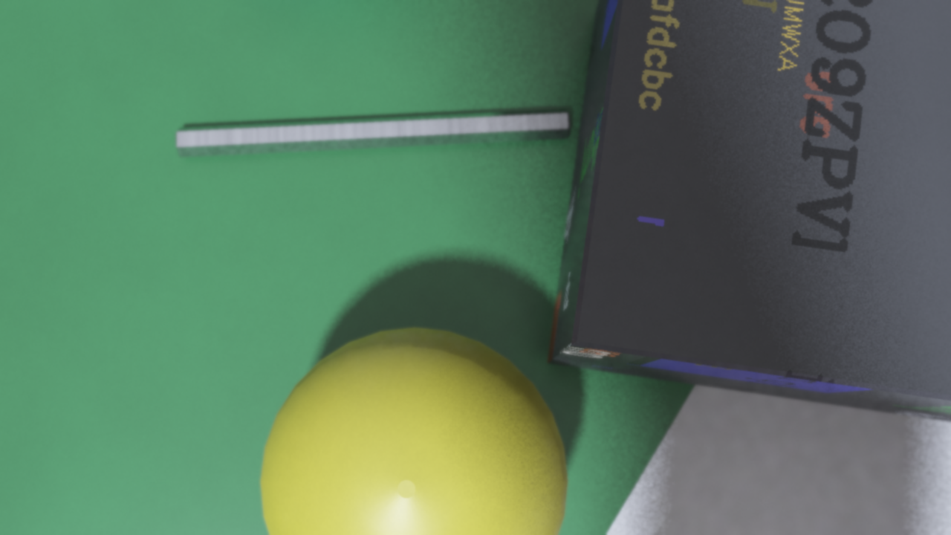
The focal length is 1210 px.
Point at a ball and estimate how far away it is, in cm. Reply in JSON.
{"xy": [414, 443], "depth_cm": 20.0}
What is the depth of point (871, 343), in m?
0.192
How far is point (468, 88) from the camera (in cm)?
26.5
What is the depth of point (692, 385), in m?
0.257
